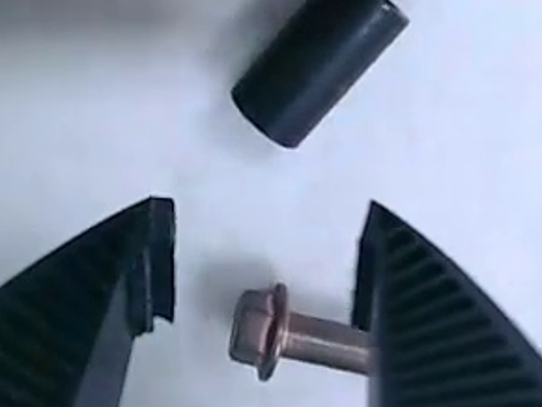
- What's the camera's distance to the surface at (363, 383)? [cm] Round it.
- about 20 centimeters
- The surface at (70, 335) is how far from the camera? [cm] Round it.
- about 10 centimeters
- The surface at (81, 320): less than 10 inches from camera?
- yep
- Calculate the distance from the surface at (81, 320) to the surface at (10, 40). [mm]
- about 91 millimeters
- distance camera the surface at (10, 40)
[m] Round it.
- about 0.18 meters
